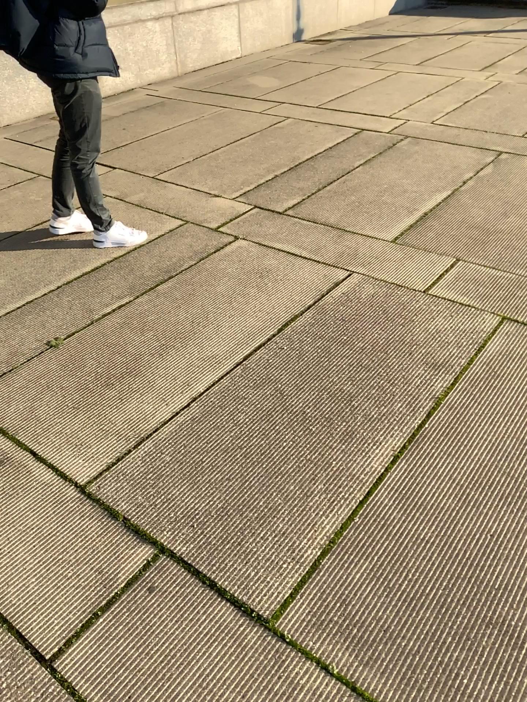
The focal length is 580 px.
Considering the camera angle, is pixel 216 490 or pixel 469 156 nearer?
pixel 216 490

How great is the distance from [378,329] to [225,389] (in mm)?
738

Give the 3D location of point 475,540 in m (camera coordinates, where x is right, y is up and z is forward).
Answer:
(0.60, -0.55, 1.63)

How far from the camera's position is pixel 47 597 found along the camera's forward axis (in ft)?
5.06

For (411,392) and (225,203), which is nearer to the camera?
(411,392)

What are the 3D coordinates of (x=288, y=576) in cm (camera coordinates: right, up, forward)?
(7, -63, 156)

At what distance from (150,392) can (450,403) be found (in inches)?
43.7

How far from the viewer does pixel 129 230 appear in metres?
3.36

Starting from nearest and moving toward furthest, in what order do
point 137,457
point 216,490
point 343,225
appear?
point 216,490
point 137,457
point 343,225

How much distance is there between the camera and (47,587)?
1.57 metres

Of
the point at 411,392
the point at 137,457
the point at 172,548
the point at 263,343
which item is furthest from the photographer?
the point at 263,343

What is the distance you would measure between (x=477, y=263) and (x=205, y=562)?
2.07m

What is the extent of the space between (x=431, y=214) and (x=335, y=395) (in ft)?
5.71

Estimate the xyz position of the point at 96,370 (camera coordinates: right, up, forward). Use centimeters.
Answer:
(-67, -11, 234)

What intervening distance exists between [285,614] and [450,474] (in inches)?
27.3

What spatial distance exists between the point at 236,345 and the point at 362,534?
3.37 feet

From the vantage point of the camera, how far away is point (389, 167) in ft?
13.4

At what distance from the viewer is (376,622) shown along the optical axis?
1.45 metres

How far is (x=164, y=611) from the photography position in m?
1.49

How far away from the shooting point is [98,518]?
173cm

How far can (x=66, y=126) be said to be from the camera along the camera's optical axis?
9.12ft

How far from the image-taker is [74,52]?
2.54 meters

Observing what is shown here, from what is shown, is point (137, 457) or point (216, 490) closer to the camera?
point (216, 490)
